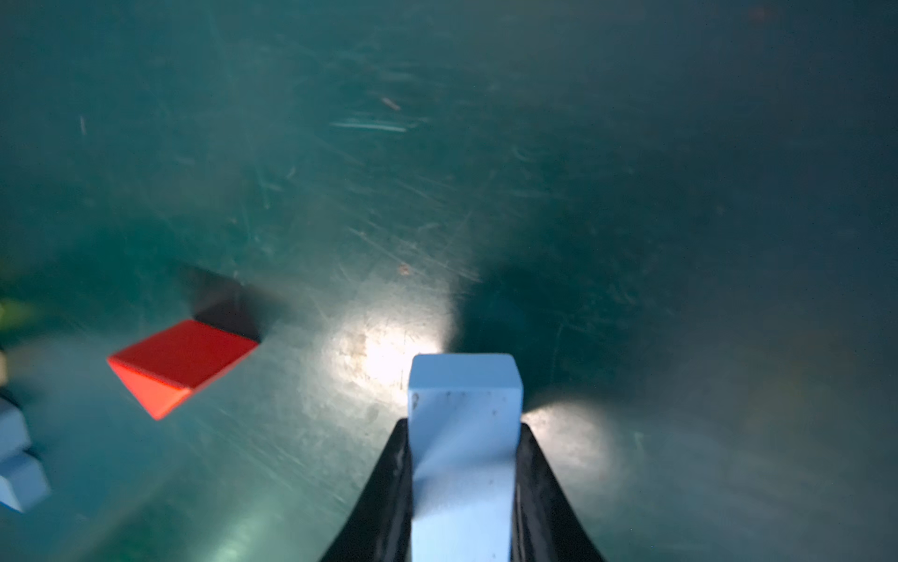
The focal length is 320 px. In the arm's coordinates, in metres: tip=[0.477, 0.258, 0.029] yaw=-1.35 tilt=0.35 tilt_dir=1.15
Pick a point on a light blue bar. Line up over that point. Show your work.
Light blue bar: pixel (463, 388)
Where the gripper would land: (462, 456)
Offset right in the picture ≈ 0.002 m
Offset up in the picture ≈ 0.027 m
Picture right, in the arm's axes = (cos(yaw), sin(yaw)) = (cos(-1.35), sin(-1.35)) = (0.219, -0.976)
Picture up, in the arm's axes = (-sin(yaw), cos(yaw)) = (0.976, 0.219)
Move = offset right × picture right + offset up × picture up = 0.002 × (0.219, -0.976) + 0.027 × (0.976, 0.219) = (0.027, 0.004) m
Goal = tip + move = (0.477, 0.258) + (0.027, 0.004) = (0.504, 0.262) m
Distance to move = √(0.027² + 0.004²) = 0.027 m
Lined up already (within 0.02 m)? 0.027 ≥ 0.02, so no
